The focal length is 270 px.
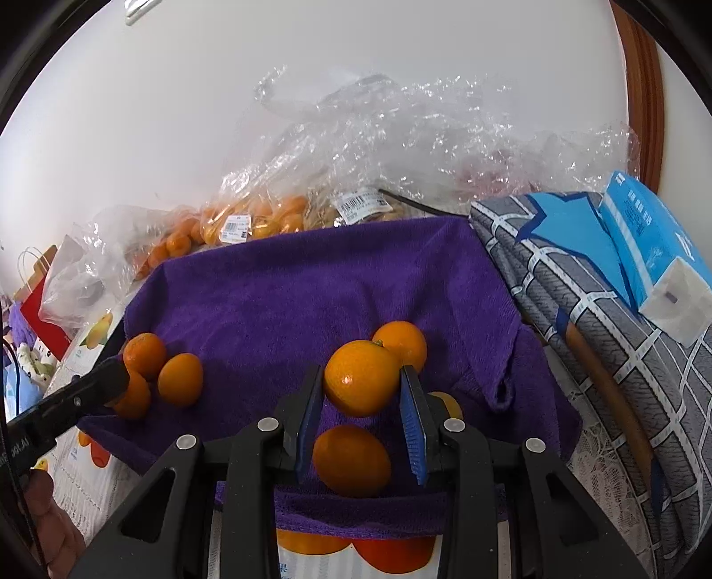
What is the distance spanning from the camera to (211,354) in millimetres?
188

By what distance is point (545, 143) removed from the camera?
27.4 centimetres

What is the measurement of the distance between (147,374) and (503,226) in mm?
291

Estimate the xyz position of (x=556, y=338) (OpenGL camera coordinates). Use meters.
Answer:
(0.122, -0.022, -0.138)

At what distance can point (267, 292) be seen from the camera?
0.23m

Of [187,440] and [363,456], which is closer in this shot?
[187,440]

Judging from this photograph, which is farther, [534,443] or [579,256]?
[579,256]

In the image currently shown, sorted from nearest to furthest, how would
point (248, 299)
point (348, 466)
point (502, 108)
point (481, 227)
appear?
point (348, 466) → point (481, 227) → point (248, 299) → point (502, 108)

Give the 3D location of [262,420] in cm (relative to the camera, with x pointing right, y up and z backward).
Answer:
(-3.2, -3.8, -7.9)

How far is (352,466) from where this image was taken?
0.10m

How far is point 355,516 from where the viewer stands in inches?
3.07

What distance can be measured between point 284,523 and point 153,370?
0.16 metres

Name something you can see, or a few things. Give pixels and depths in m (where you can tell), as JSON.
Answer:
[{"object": "towel", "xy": [320, 285], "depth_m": 0.227}, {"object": "folded grey checked cloth", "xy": [600, 321]}, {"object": "blue tissue pack", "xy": [654, 250]}, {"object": "orange", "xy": [362, 377], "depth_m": 0.104}, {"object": "red bag", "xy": [40, 312]}]

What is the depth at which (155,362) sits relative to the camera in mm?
171

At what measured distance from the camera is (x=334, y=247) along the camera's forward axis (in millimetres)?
236

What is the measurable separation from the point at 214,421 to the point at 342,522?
0.11 metres

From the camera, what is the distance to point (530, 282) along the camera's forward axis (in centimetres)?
15.4

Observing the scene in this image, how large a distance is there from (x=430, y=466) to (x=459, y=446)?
0.034 feet
